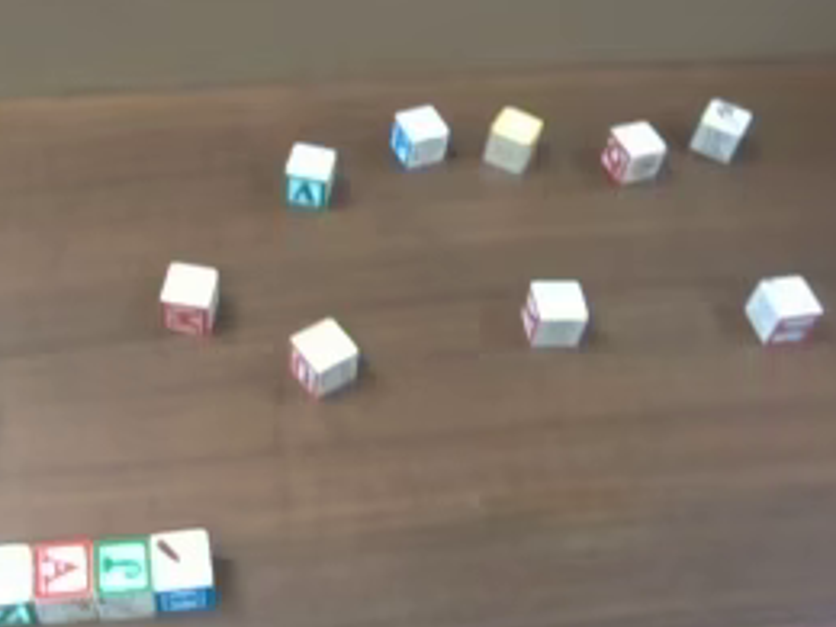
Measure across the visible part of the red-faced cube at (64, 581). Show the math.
Real size ≈ 4.0 cm
Edge pixels: (64, 541), (64, 622)
Size in pixels = 622 - 541 = 81 px
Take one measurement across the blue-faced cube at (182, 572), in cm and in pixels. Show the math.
Real size ≈ 4.0 cm
Edge pixels: (178, 530), (187, 610)
Size in pixels = √((187 - 178)² + (610 - 530)²) = 81 px
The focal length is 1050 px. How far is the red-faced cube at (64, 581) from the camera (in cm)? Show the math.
Distance from the camera = focal length × real size / size in pixels = 1050 × 4.0 / 81 = 51.9 cm
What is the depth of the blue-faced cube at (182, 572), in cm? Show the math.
Distance from the camera = focal length × real size / size in pixels = 1050 × 4.0 / 81 = 51.9 cm
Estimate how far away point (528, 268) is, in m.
0.693
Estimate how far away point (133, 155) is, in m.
0.748
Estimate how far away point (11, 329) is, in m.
0.651
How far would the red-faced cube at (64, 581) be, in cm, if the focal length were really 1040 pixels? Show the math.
Distance from the camera = focal length × real size / size in pixels = 1040 × 4.0 / 81 = 51.4 cm
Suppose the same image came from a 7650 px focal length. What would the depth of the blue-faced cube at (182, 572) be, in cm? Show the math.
Distance from the camera = focal length × real size / size in pixels = 7650 × 4.0 / 81 = 377.8 cm
